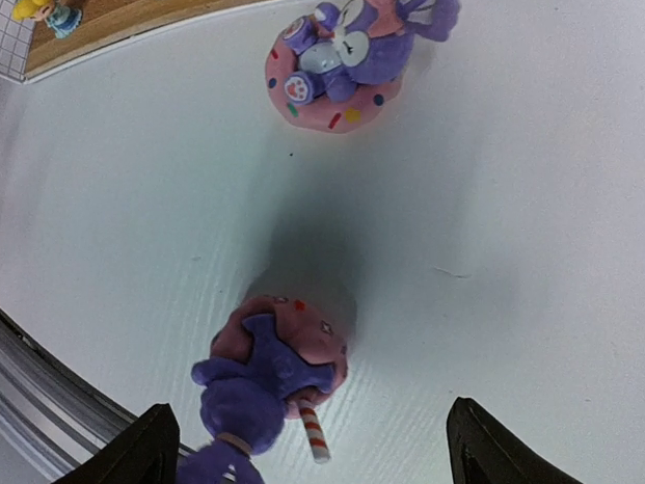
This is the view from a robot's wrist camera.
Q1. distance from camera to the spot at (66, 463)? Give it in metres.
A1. Roughly 0.179 metres.

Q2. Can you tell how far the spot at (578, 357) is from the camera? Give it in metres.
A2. Roughly 0.146 metres.

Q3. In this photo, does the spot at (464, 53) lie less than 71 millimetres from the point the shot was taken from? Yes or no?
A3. No.

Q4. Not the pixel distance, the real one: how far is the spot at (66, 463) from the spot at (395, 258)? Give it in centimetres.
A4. Roughly 26.9 centimetres.

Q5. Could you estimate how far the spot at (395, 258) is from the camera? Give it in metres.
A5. Roughly 0.158 metres.

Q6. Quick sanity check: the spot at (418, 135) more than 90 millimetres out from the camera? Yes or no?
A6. Yes.

